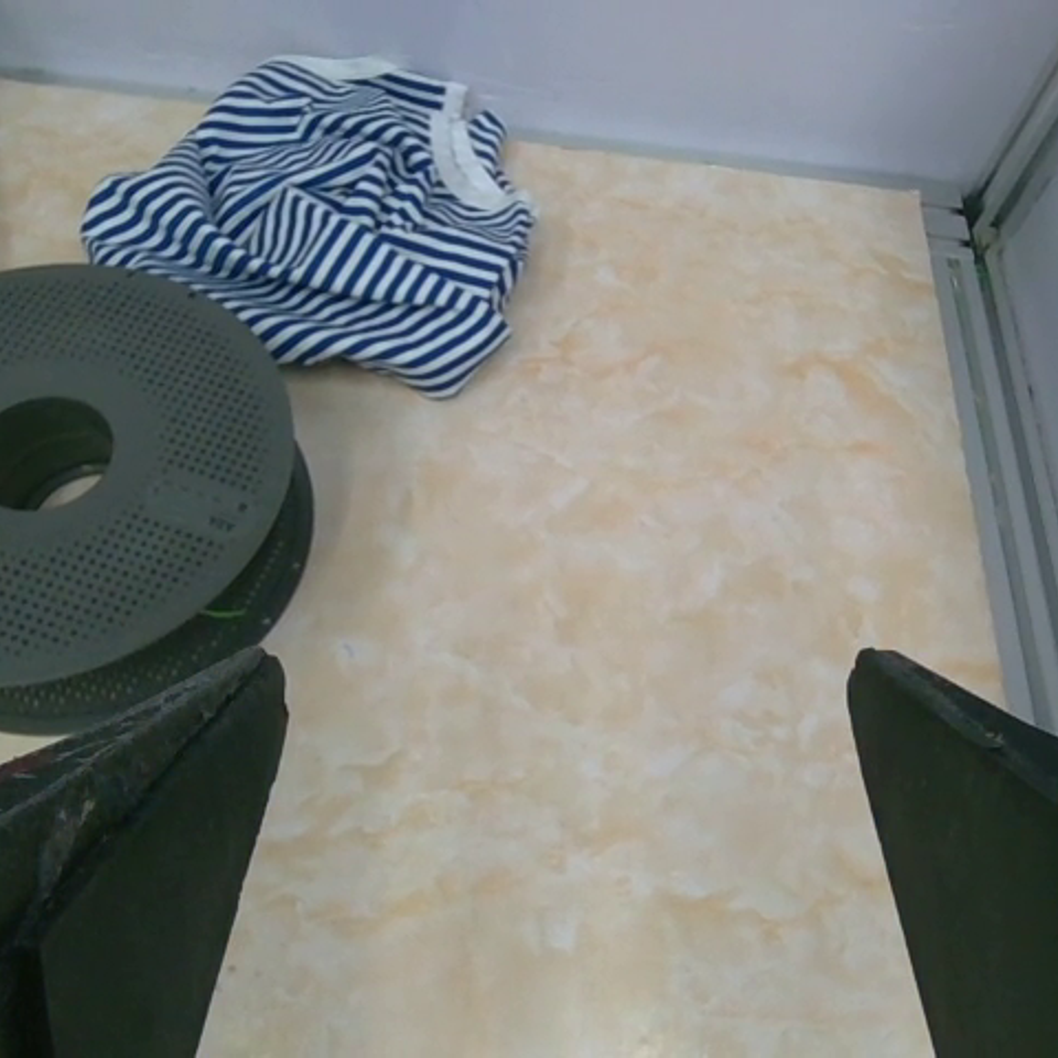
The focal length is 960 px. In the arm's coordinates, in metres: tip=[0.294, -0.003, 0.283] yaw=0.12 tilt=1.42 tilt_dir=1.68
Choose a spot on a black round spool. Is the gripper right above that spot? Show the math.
Black round spool: at (36, 596)
Where the gripper would land: (503, 940)
Error right in the picture: about -0.183 m
Error up in the picture: about 0.105 m
Picture right, in the arm's axes = (cos(yaw), sin(yaw)) = (cos(0.12), sin(0.12)) = (0.993, 0.120)
Picture up, in the arm's axes = (-sin(yaw), cos(yaw)) = (-0.120, 0.993)
Move = error right * picture right + error up * picture up = -0.183 * (0.993, 0.120) + 0.105 * (-0.120, 0.993) = (-0.194, 0.082) m
New position = tip + move = (0.294, -0.003) + (-0.194, 0.082) = (0.100, 0.079) m
Distance to move = sqrt((-0.194)^2 + 0.082^2) = 0.211 m
Lined up (within 0.02 m)? 0.211 >= 0.02, so no
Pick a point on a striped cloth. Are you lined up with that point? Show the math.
Striped cloth: at (333, 210)
Where the gripper would land: (503, 940)
Error right in the picture: about -0.111 m
Error up in the picture: about 0.350 m
Picture right, in the arm's axes = (cos(yaw), sin(yaw)) = (cos(0.12), sin(0.12)) = (0.993, 0.120)
Picture up, in the arm's axes = (-sin(yaw), cos(yaw)) = (-0.120, 0.993)
Move = error right * picture right + error up * picture up = -0.111 * (0.993, 0.120) + 0.350 * (-0.120, 0.993) = (-0.152, 0.334) m
New position = tip + move = (0.294, -0.003) + (-0.152, 0.334) = (0.142, 0.331) m
Distance to move = sqrt((-0.152)^2 + 0.334^2) = 0.367 m
Lined up (within 0.02 m)? 0.367 >= 0.02, so no
